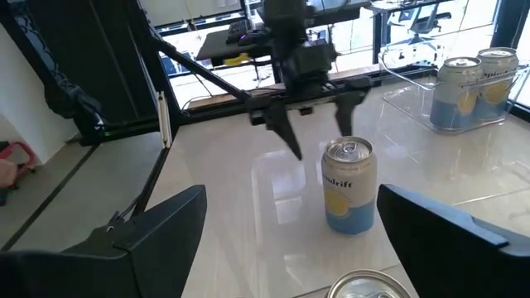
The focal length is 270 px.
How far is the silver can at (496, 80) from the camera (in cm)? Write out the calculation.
Actual size ~ 13.0 cm
Opposite edges: (494, 119), (499, 48)
Size in the image = sqrt((499 - 494)**2 + (119 - 48)**2) = 71 px
Distance from the camera = focal length * actual size / size in the image = 270 * 13.0 / 71 = 49.4 cm
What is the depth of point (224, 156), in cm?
58.3
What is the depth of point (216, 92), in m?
0.836
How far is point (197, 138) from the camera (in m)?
0.673
